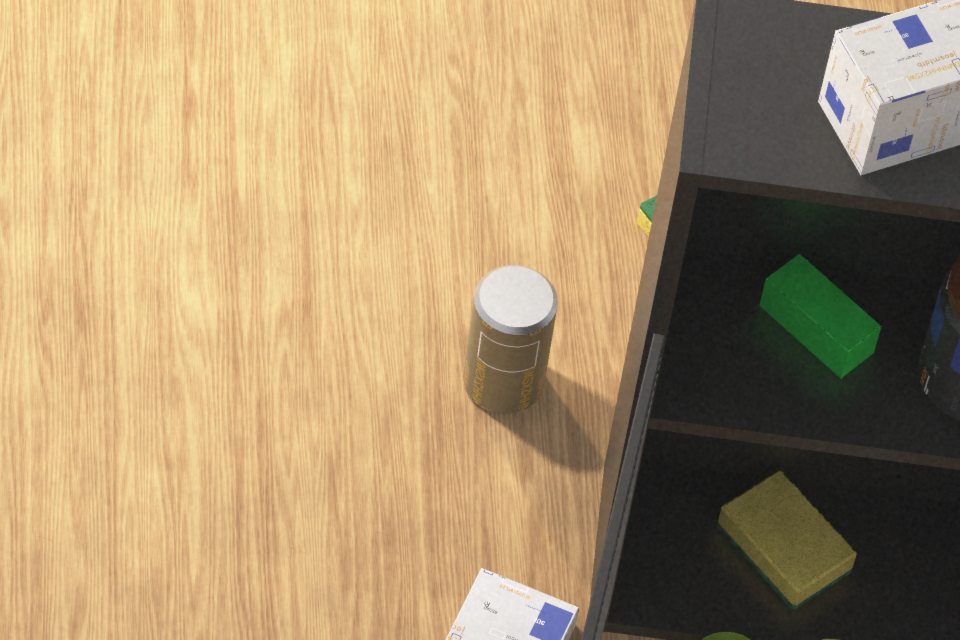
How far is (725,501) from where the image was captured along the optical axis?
313.3 cm

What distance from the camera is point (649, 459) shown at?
3.15 meters

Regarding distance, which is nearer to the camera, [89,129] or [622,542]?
[622,542]

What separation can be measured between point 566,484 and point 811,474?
0.638 feet

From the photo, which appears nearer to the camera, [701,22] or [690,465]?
[701,22]

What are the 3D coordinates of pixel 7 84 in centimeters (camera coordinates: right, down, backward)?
(-39.7, -19.8, -332.6)

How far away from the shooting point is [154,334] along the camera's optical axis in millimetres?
3196

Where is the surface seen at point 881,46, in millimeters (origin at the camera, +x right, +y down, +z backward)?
(259, -176, -2552)

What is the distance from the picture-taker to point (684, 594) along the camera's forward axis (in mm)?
3082

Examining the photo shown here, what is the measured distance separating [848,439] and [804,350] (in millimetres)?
80

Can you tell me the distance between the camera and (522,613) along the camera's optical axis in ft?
9.99

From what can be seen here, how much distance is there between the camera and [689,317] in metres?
2.87

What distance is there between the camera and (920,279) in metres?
2.91

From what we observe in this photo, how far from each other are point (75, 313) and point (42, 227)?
0.294ft

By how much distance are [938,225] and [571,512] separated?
1.447ft

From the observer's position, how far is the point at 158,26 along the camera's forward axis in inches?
132.82

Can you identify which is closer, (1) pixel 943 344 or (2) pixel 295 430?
(1) pixel 943 344
